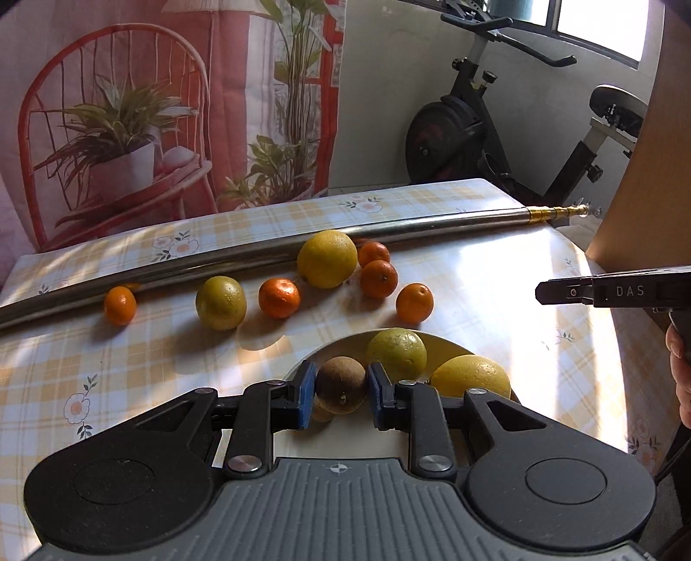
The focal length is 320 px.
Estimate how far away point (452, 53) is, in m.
1.178
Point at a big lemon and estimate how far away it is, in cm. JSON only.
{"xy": [327, 258], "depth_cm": 30.5}
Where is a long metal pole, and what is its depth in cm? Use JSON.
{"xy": [270, 252], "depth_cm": 33.4}
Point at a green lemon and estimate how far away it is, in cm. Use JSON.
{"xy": [399, 349], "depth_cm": 22.9}
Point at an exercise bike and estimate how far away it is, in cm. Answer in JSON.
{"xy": [452, 141], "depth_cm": 111.2}
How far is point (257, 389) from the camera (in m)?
0.099
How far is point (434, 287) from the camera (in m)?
0.351
